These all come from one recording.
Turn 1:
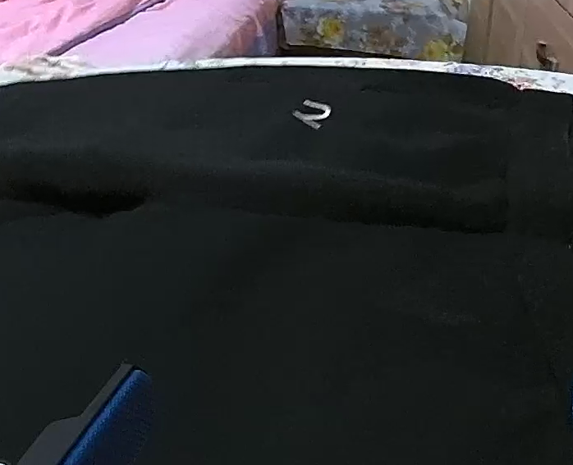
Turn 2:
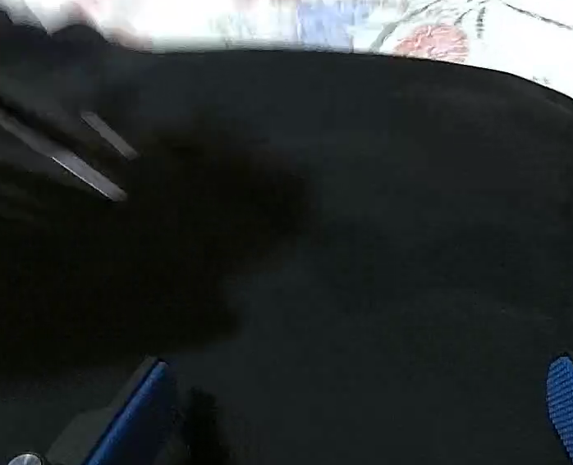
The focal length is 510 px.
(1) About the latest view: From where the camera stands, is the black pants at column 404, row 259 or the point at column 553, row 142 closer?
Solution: black pants at column 404, row 259
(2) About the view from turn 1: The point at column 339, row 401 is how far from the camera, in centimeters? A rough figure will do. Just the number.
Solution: 20
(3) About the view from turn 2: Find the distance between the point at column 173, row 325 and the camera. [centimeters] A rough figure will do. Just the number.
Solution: 17
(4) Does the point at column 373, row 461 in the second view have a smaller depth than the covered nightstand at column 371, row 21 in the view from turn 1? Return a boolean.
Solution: true
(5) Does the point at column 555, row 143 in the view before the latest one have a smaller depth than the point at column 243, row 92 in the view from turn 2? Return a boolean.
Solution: false
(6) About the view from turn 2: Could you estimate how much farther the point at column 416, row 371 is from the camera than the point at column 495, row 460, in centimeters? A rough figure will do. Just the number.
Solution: 2
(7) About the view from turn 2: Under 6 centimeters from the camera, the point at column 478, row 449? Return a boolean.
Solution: false
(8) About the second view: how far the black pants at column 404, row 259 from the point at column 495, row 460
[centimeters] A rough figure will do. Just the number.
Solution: 7
